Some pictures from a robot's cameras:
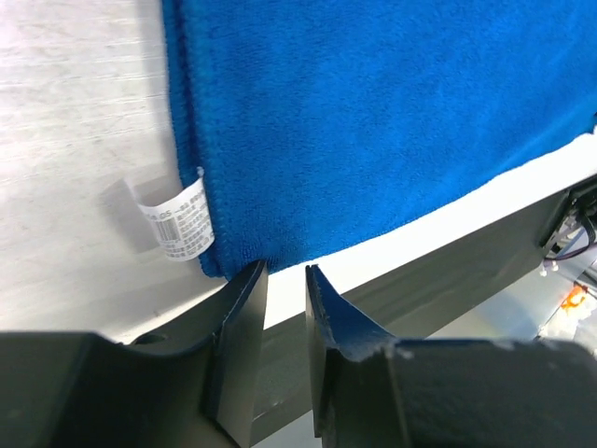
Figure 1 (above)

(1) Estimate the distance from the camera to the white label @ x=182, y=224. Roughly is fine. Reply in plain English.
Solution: The range from the camera to the white label @ x=182, y=224 is 11 cm.
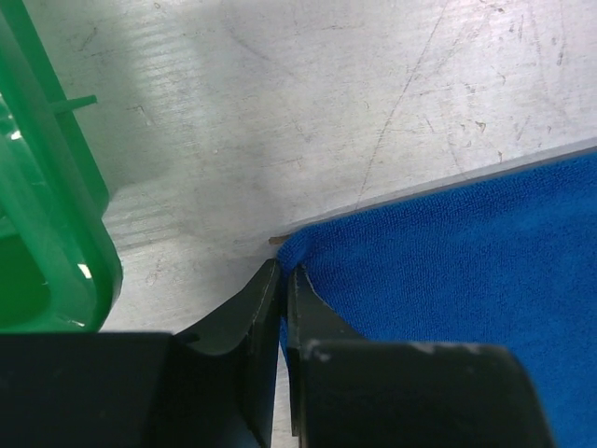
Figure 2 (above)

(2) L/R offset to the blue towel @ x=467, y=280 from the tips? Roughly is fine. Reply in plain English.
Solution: Measured left/right from the fingertips, the blue towel @ x=467, y=280 sits 8 cm right.
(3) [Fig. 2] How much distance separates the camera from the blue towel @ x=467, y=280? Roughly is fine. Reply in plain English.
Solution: Measured from the camera, the blue towel @ x=467, y=280 is 17 cm away.
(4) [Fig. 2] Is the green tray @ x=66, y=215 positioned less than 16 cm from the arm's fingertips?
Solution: Yes
